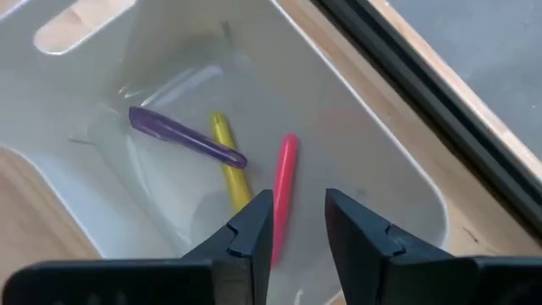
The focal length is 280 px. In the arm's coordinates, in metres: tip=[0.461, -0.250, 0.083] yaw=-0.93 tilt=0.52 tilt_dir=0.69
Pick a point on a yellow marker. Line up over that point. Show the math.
Yellow marker: at (234, 176)
Spot straight below the gripper: (295, 198)
Gap right in the picture ~ -0.040 m
Gap up in the picture ~ 0.015 m
Picture right, in the arm's axes = (cos(yaw), sin(yaw)) = (cos(-0.93), sin(-0.93)) = (0.598, -0.802)
Picture up, in the arm's axes = (-sin(yaw), cos(yaw)) = (0.802, 0.598)
Move = gap right * picture right + gap up * picture up = -0.040 * (0.598, -0.802) + 0.015 * (0.802, 0.598) = (-0.012, 0.041) m
Target = tip + move = (0.461, -0.250) + (-0.012, 0.041) = (0.449, -0.209) m
Distance to move = sqrt((-0.012)**2 + 0.041**2) = 0.043 m
Already lined up (within 0.02 m)? 0.043 >= 0.02, so no
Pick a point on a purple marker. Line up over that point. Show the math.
Purple marker: at (149, 122)
Spot straight below the gripper: (295, 198)
Gap right in the picture ~ -0.097 m
Gap up in the picture ~ 0.050 m
Picture right, in the arm's axes = (cos(yaw), sin(yaw)) = (cos(-0.93), sin(-0.93)) = (0.598, -0.802)
Picture up, in the arm's axes = (-sin(yaw), cos(yaw)) = (0.802, 0.598)
Move = gap right * picture right + gap up * picture up = -0.097 * (0.598, -0.802) + 0.050 * (0.802, 0.598) = (-0.018, 0.108) m
Target = tip + move = (0.461, -0.250) + (-0.018, 0.108) = (0.443, -0.142) m
Distance to move = sqrt((-0.018)**2 + 0.108**2) = 0.109 m
Already lined up (within 0.02 m)? 0.109 >= 0.02, so no
